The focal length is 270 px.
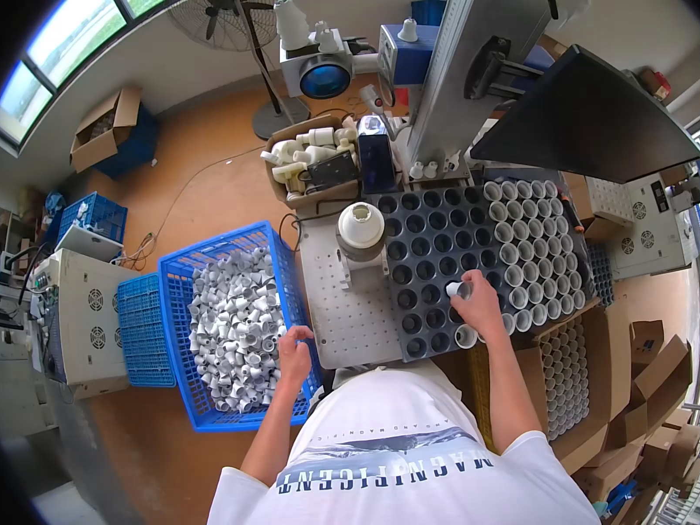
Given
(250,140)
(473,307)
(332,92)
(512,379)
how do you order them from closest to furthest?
(512,379) < (332,92) < (473,307) < (250,140)

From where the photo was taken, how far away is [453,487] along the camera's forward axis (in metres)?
0.170

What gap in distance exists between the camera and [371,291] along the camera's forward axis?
61.8 cm

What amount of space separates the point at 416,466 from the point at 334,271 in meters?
0.472

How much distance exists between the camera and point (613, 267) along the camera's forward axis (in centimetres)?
125.7

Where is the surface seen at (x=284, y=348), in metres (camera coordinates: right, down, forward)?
(-0.117, 0.149, 0.446)

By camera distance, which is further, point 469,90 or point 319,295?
point 319,295

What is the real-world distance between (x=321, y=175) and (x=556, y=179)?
758 millimetres

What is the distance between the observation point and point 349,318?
612 mm

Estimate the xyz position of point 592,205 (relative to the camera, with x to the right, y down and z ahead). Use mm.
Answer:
(1432, -372, 1088)

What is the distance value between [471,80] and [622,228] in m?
1.864

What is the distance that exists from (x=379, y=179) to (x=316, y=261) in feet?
1.252

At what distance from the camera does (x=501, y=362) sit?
37.8cm

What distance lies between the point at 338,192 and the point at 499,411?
1.844 feet

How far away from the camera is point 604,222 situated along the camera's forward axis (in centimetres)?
114.8

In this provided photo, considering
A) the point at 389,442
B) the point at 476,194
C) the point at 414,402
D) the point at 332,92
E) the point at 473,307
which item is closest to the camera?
the point at 389,442

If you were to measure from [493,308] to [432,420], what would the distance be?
9.83 inches

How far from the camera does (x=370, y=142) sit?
79.0 centimetres

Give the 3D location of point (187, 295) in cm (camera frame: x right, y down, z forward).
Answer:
(-91.2, 17.0, 129.1)

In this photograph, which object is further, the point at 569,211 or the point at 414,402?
the point at 569,211

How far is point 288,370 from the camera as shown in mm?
437

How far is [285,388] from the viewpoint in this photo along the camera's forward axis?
1.383 feet

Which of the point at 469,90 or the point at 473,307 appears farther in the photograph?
the point at 473,307
